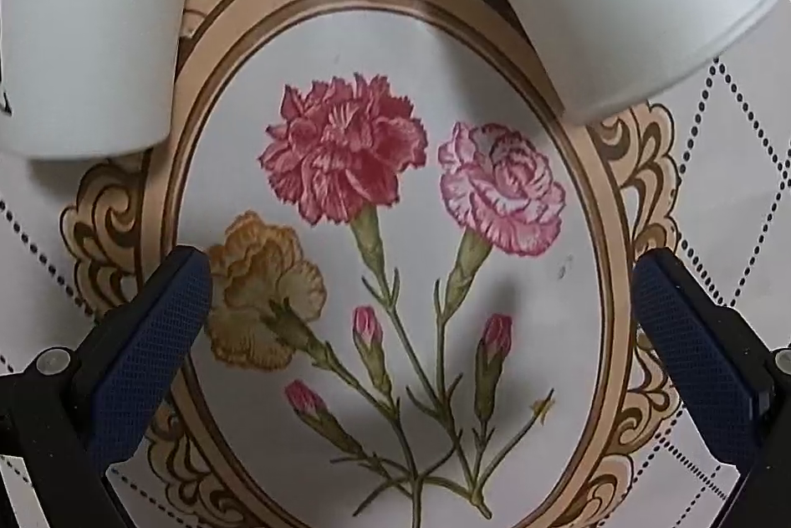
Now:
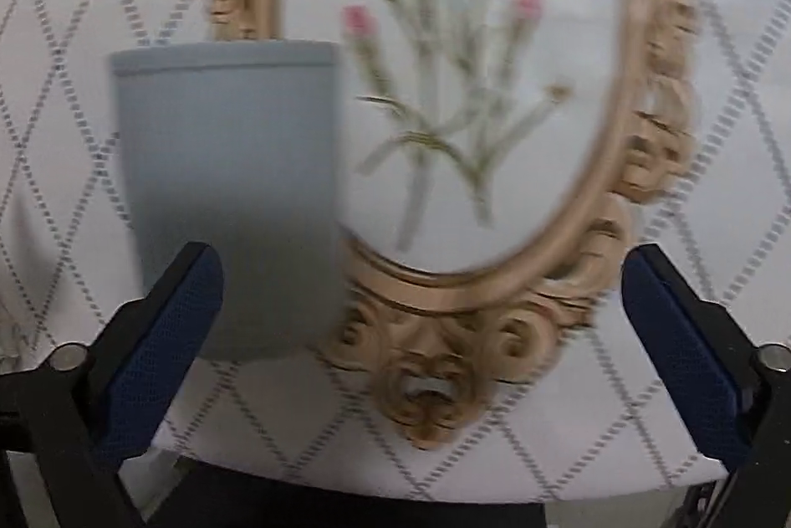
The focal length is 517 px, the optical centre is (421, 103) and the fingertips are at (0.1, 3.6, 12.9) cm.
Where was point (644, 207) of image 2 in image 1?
[638, 453]
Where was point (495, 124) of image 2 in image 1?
[480, 451]
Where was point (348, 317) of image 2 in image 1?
out of view
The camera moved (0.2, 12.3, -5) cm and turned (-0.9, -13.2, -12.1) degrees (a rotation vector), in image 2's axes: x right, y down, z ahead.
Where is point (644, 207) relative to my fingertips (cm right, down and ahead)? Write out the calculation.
Same point in image 1: (638, 453)
Lens distortion: too large to triangulate
Depth: about 20.1 cm
Right of the camera: about 9.4 cm
Down from the camera: about 4.4 cm
Offset = (right, down, depth) - fingertips = (9.4, 4.4, 20.1) - (0.1, 3.6, 12.9) = (9.3, 0.8, 7.2) cm
Between the fingers? no
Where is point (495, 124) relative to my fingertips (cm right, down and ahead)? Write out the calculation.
Same point in image 1: (480, 451)
Lens distortion: too large to triangulate
Depth: about 20.5 cm
Right of the camera = (x - centre x) * depth / focal length = (495 - 421) * 20.5 / 517 = 2.9 cm
Down from the camera = (y - centre y) * depth / focal length = (124 - 103) * 20.5 / 517 = 0.8 cm
Offset = (right, down, depth) - fingertips = (2.9, 0.8, 20.5) - (0.1, 3.6, 12.9) = (2.8, -2.8, 7.6) cm
Between the fingers? no
